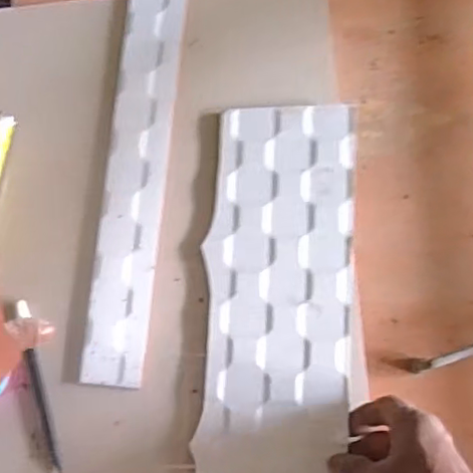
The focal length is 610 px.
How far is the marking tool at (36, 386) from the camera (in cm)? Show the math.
Edges: (18, 301), (55, 471)
Physical size across the view ~ 15.0 cm
Size in the image = sqrt((55 - 18)**2 + (471 - 301)**2) = 174 px
Depth = focal length * physical size / size in the image = 610 * 15.0 / 174 = 52.6 cm
